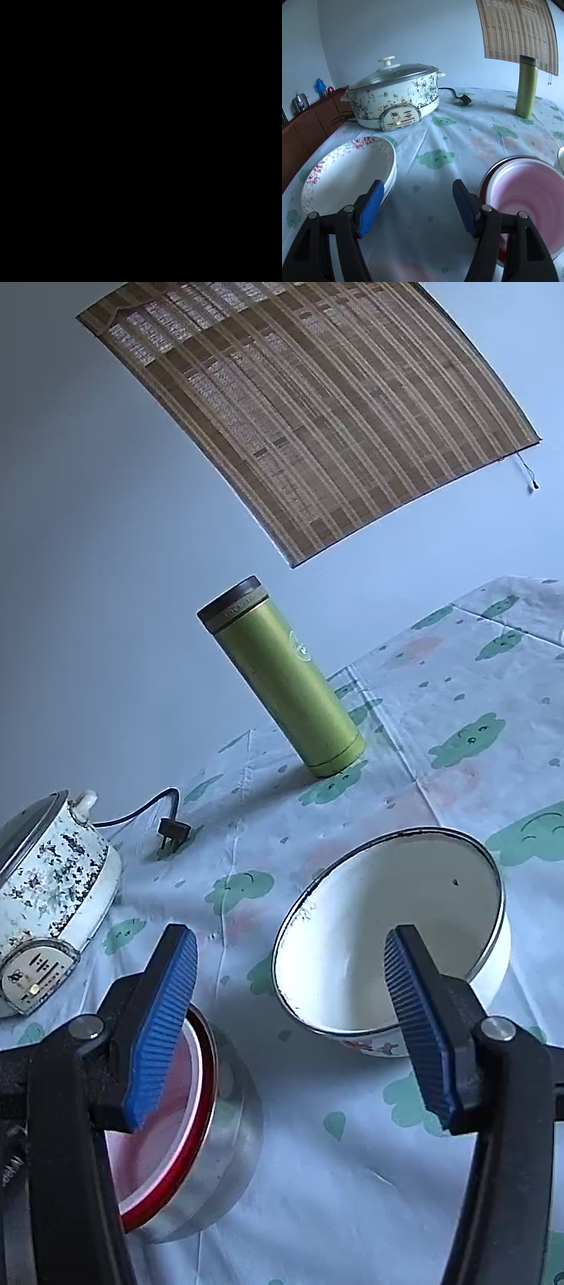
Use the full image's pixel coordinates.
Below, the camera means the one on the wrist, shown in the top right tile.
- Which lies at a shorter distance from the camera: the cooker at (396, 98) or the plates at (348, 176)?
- The plates.
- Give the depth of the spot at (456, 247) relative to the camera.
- 10.8 centimetres.
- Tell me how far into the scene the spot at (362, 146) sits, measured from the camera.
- 22.9 centimetres.
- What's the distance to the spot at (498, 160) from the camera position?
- 20.3 centimetres.
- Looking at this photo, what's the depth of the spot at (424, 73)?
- 28.3 centimetres.
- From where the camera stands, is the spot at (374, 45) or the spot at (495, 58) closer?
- The spot at (495, 58).
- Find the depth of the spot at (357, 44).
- 142.9 centimetres.
